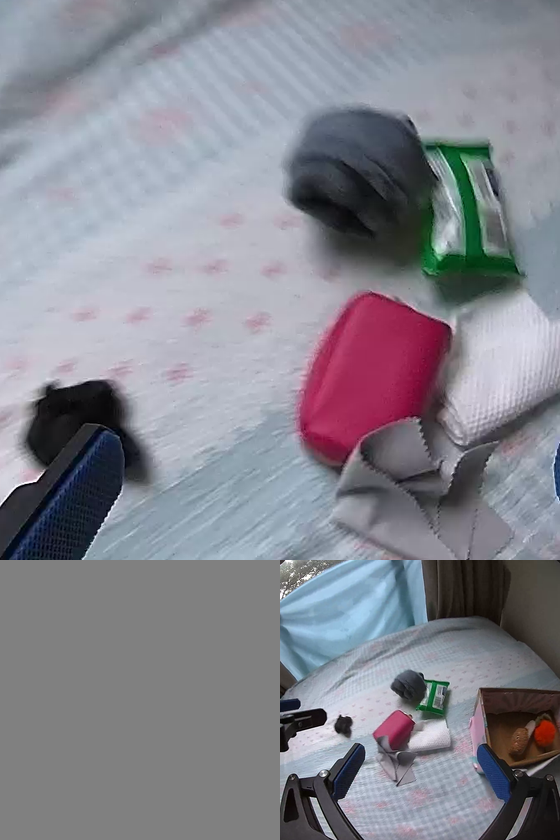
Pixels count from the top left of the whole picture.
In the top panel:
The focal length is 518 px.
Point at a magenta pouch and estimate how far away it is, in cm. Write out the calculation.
Position in the image: (370, 371)
Edge pixels: (333, 467), (406, 305)
Apparent span = √((406 − 333)² + (467 − 305)²) = 178 px
Real span ≈ 10.4 cm
Depth = focal length × real span ÷ apparent span = 518 × 10.4 ÷ 178 = 30.3 cm
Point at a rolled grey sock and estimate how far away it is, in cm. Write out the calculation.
Position in the image: (353, 178)
Edge pixels: (287, 153), (435, 190)
Apparent span = √((435 − 287)² + (190 − 153)²) = 153 px
Real span ≈ 10.0 cm
Depth = focal length × real span ÷ apparent span = 518 × 10.0 ÷ 153 = 33.9 cm
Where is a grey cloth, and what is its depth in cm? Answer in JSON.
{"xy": [420, 501], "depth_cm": 28.9}
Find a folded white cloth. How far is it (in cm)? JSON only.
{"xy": [512, 367], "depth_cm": 31.6}
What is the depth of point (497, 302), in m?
0.353
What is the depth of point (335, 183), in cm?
30.8
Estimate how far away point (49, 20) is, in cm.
37.6
